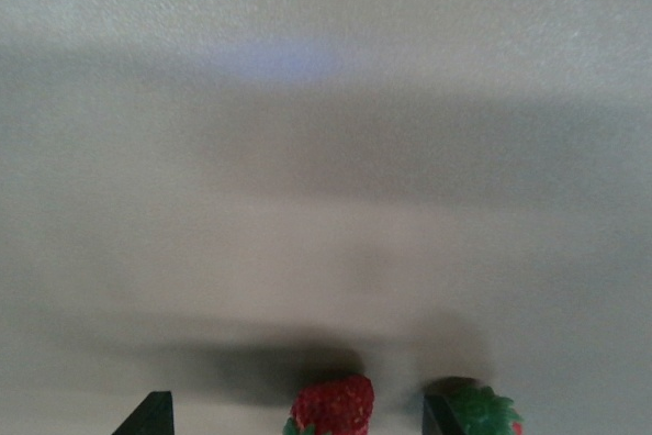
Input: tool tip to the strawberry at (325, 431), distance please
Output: 17 mm
